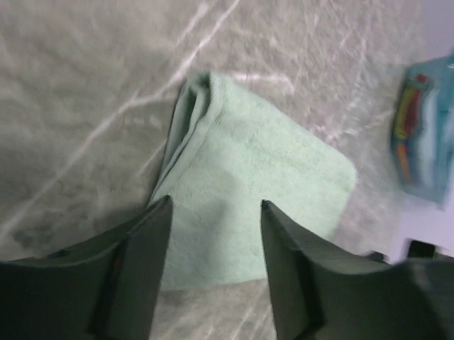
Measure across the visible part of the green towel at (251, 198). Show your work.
Physical size ≈ 13.2 cm
Edge pixels: (229, 282), (275, 108)
Size in pixels = √((275 - 229)² + (282 - 108)²) = 180 px
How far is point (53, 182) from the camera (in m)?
0.117
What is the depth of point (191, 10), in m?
0.154
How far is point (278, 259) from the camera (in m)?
0.103
